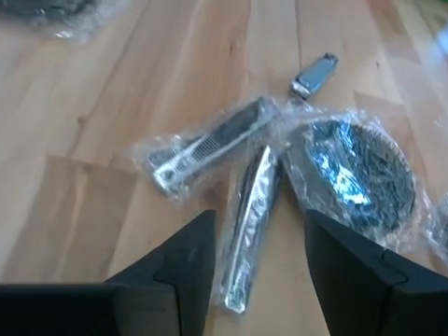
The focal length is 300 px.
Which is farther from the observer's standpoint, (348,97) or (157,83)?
(348,97)

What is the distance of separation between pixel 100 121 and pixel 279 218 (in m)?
0.103

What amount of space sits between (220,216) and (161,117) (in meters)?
0.066

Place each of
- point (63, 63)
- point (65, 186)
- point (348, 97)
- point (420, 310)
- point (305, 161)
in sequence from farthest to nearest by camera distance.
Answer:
point (348, 97), point (63, 63), point (305, 161), point (65, 186), point (420, 310)

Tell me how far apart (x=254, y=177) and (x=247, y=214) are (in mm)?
21

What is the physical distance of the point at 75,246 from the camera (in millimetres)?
119

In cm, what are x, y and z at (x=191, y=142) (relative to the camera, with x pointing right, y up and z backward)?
(-1.7, 1.3, -15.6)

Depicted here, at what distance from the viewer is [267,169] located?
150mm

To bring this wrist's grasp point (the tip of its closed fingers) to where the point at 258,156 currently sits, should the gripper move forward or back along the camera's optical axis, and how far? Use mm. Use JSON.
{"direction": "forward", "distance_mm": 47}

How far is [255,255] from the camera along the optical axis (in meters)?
0.127

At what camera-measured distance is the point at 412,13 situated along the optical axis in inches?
14.01

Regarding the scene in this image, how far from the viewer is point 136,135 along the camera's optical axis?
0.157 metres

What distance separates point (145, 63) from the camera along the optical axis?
0.622 feet

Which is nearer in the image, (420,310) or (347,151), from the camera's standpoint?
(420,310)

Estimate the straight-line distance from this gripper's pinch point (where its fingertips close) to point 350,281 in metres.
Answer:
0.042

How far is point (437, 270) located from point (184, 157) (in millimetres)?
144

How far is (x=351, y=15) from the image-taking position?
0.308 metres

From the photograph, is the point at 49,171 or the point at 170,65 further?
the point at 170,65

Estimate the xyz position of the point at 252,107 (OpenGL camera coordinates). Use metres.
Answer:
(0.016, 0.034, -0.170)

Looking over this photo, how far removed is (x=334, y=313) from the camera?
7.9cm

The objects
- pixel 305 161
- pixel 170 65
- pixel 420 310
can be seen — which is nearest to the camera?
pixel 420 310

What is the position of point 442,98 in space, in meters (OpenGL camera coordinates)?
(0.193, 0.062, -0.258)

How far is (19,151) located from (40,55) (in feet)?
0.221

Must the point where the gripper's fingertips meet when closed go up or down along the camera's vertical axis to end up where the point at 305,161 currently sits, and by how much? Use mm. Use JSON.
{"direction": "up", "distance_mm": 23}

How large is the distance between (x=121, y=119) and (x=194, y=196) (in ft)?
0.191

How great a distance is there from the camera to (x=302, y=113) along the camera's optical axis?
0.619 feet

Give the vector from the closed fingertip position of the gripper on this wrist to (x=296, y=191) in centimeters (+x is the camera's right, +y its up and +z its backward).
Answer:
(2.0, 0.8, -3.7)
